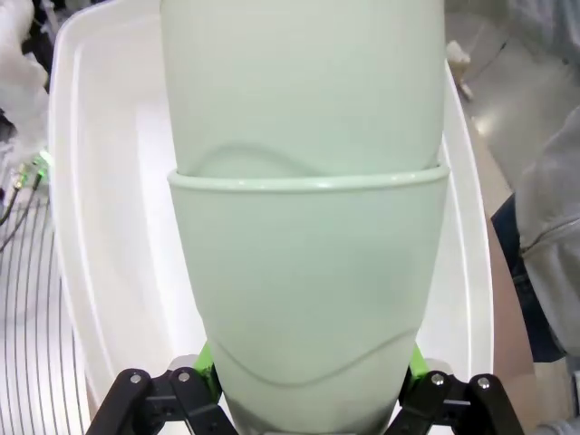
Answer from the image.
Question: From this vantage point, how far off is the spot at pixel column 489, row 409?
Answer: Depth: 2.8 inches.

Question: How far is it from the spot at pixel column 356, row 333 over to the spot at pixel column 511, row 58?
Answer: It's about 131.1 inches.

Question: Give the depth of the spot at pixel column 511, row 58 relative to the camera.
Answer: I'd say 86.5 inches.

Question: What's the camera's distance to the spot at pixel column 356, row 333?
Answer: Its depth is about 2.8 inches.

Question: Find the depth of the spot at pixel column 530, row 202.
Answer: It's about 15.8 inches away.

